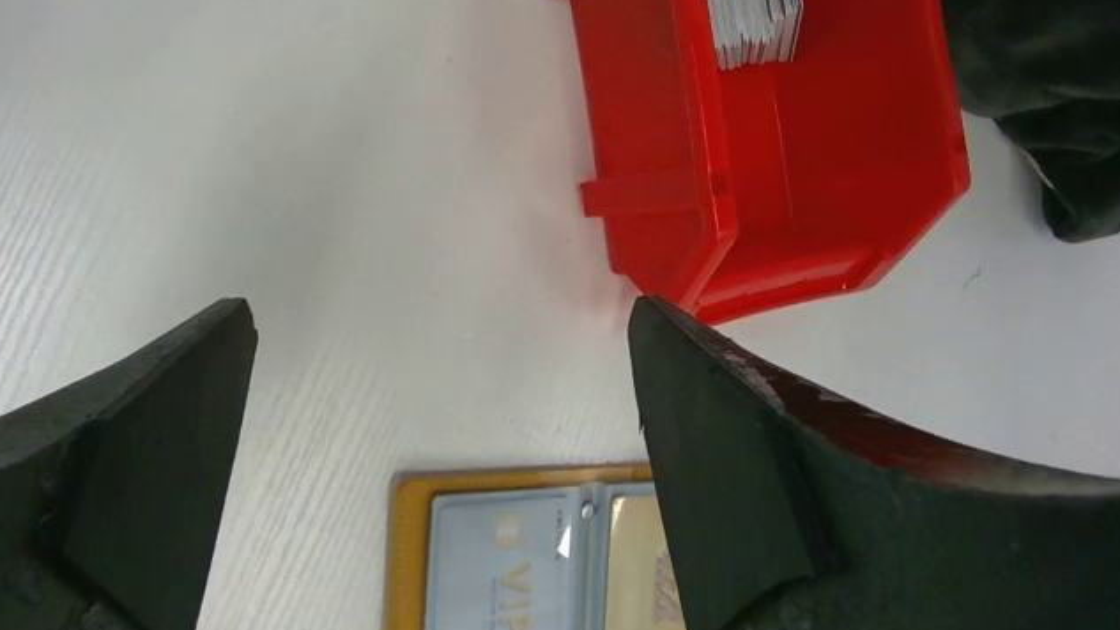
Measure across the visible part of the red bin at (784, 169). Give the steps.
Real size ≈ 13.1 cm
Edge pixels: (583, 72), (942, 19)
Size in pixels = sqrt((942 - 583)^2 + (72 - 19)^2) = 363 px
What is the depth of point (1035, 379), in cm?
40.6
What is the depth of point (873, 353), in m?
0.36
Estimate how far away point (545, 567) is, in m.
0.29
